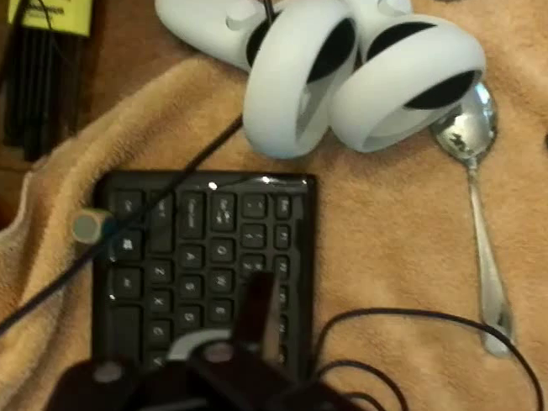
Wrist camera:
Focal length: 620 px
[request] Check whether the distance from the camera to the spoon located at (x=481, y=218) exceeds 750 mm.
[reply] nope
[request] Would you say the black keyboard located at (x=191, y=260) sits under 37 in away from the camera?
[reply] yep
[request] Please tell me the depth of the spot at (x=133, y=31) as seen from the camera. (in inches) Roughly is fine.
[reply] About 16 in from the camera.
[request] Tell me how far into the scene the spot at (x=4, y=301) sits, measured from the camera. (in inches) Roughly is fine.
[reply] Close to 15 in.
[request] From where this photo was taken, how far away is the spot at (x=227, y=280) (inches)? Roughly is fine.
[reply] Estimated at 15 in.
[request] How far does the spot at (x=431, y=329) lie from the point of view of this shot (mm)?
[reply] It's roughly 399 mm from the lens.
